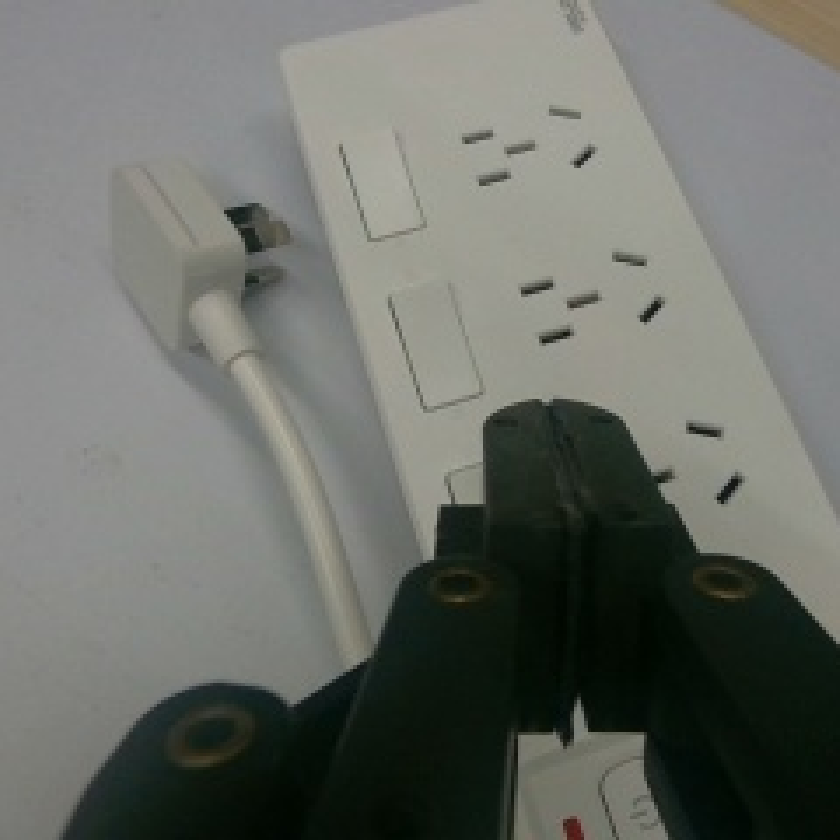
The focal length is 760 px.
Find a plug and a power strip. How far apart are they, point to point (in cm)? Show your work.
Plug: pixel (187, 239), depth ≈ 16.6 cm
Power strip: pixel (537, 288), depth ≈ 17.5 cm
Gap in the image plane ≈ 7.8 cm
Depth gap = 17.5 - 16.6 = 0.9 cm
Total distance = √(gap in the image plane² + depth gap²) = √(7.8² + 0.9²) = 7.9 cm
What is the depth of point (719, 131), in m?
0.217
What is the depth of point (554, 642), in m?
0.079
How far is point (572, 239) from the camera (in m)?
0.178
